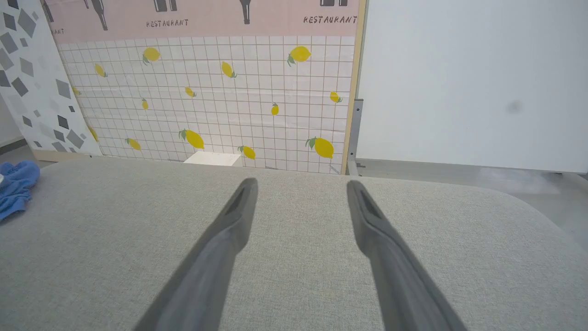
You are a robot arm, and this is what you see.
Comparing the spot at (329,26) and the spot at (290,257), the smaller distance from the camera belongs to the spot at (290,257).
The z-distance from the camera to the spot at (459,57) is 837 mm.
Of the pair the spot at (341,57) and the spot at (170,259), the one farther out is the spot at (341,57).
